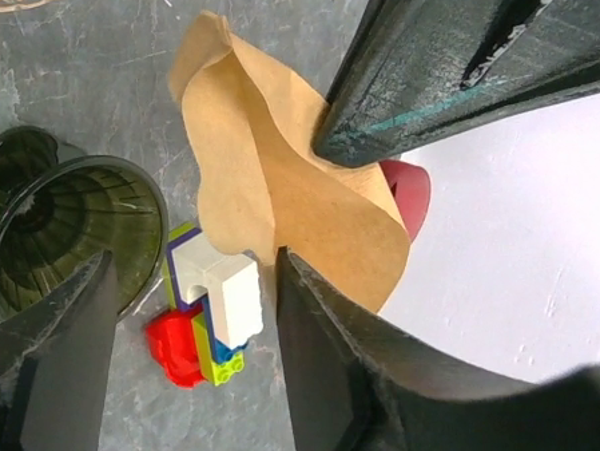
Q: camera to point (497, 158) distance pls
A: 25.0 in
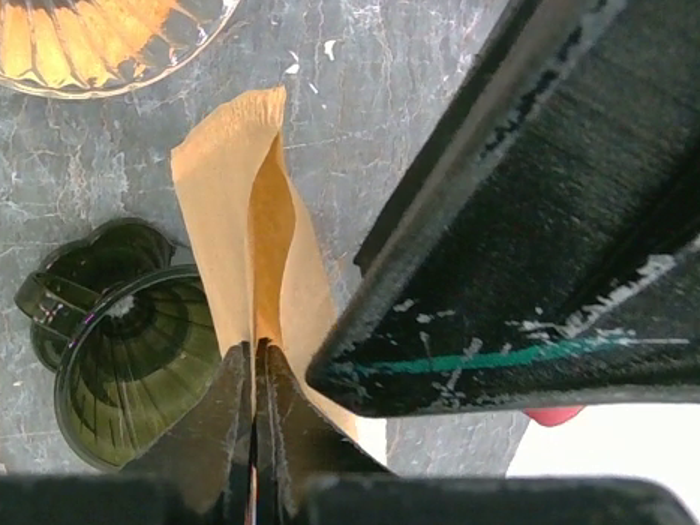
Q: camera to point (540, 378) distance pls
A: 3.5 in
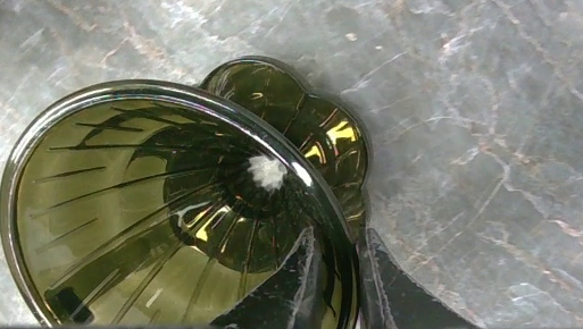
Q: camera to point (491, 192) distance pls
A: 8.0 in
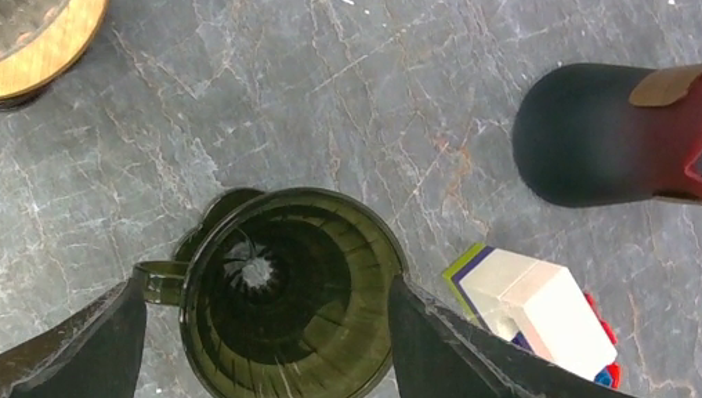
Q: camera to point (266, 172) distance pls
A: 13.0 in
